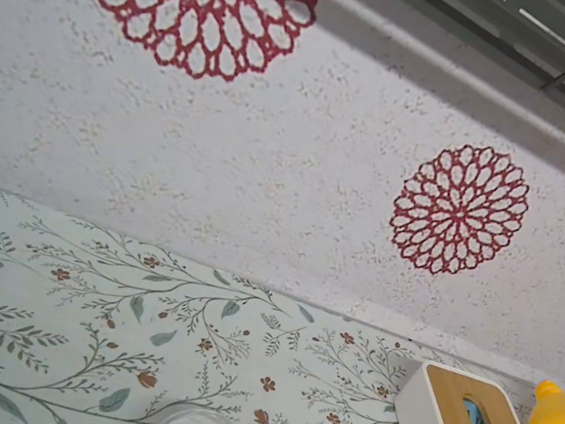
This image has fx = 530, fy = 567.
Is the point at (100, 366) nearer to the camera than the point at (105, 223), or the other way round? the point at (100, 366)
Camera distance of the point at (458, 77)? 53.9 cm
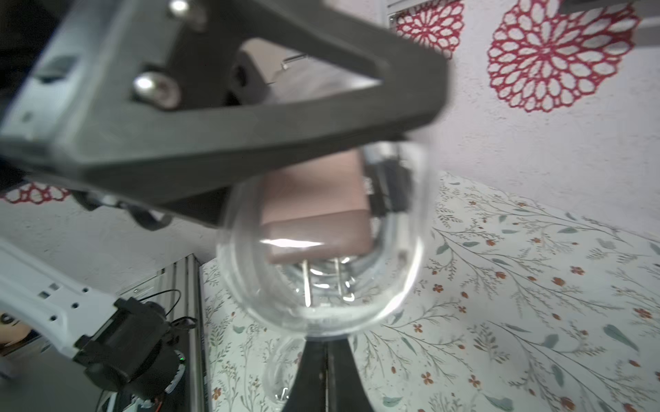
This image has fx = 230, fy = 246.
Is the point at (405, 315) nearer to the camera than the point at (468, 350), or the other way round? the point at (468, 350)
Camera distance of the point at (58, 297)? 26.6 cm
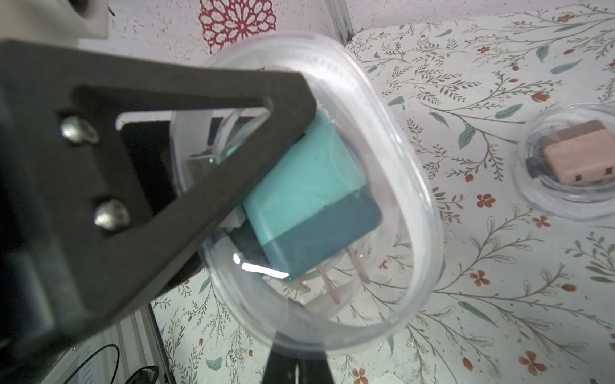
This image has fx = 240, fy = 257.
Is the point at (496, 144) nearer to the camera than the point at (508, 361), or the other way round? the point at (508, 361)
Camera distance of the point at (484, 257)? 24.0 cm
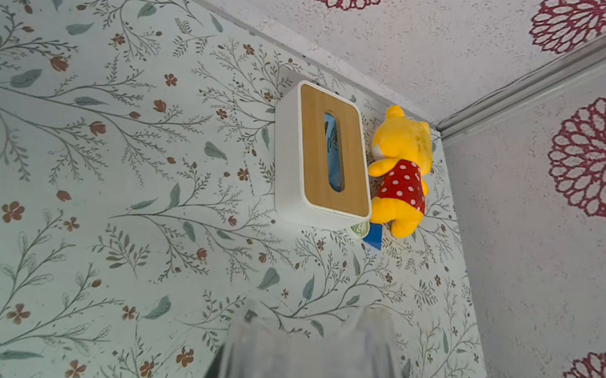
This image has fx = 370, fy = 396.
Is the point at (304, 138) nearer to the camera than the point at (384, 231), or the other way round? the point at (304, 138)
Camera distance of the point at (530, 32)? 62.3 cm
